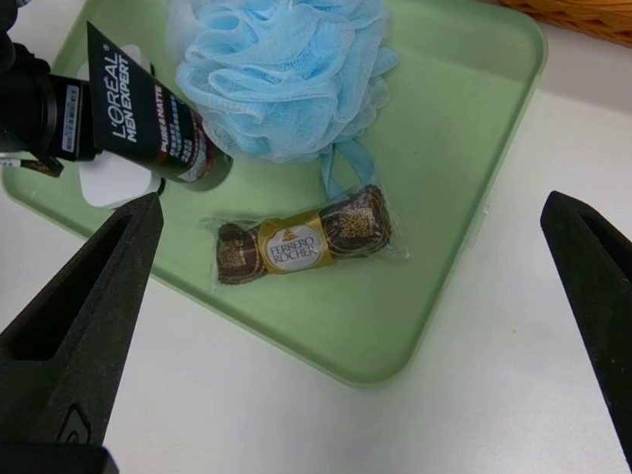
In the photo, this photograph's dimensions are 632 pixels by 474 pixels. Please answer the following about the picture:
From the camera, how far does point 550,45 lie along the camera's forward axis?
1.093 feet

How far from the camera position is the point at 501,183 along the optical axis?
0.32 metres

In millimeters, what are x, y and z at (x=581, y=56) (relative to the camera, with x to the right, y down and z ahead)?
(174, -118, 326)

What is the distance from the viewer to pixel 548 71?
32.9cm

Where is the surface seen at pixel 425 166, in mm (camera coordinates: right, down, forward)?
(73, -47, 335)

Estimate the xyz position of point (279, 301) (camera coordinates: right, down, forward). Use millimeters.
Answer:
(-25, 44, 342)

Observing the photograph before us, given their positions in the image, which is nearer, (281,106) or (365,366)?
(281,106)

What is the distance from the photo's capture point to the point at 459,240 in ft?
1.05

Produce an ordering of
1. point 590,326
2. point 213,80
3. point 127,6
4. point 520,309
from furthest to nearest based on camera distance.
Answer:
point 127,6
point 520,309
point 213,80
point 590,326

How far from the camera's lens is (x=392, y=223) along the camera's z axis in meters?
0.33

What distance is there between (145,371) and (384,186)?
0.22 meters

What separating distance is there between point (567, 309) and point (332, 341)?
14.4 centimetres

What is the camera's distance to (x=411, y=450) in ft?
0.99

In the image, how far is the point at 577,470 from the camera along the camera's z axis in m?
0.28

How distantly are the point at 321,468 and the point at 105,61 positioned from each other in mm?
274

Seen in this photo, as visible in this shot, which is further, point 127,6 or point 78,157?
point 127,6

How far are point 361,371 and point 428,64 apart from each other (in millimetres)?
215

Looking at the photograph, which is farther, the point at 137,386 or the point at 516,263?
the point at 137,386

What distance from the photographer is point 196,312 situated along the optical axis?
1.180 ft

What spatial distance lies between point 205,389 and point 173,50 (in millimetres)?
225

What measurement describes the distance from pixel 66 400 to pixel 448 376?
10.58 inches

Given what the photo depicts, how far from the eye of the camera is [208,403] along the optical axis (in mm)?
343

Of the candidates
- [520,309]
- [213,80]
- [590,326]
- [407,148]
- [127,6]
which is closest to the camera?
[590,326]
